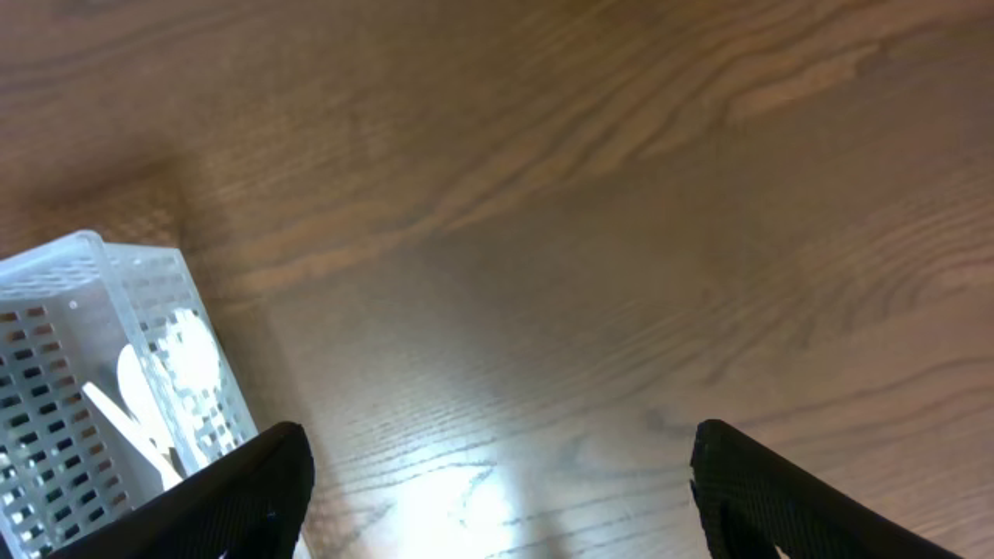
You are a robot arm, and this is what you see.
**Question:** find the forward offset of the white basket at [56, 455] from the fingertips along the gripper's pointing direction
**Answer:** 182 mm

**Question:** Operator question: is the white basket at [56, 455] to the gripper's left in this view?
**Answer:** yes

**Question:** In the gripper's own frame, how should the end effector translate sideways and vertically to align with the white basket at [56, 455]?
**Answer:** left 294 mm and down 177 mm

